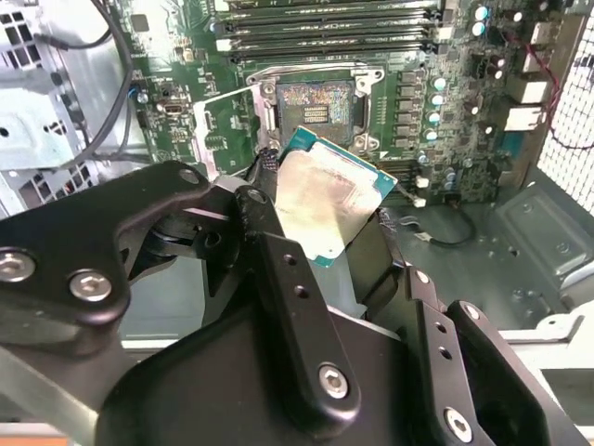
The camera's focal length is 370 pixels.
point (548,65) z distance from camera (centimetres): 24.9
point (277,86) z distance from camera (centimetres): 27.6
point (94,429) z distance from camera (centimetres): 5.4
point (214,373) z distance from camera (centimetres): 6.1
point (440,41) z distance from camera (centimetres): 25.7
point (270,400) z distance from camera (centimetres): 6.1
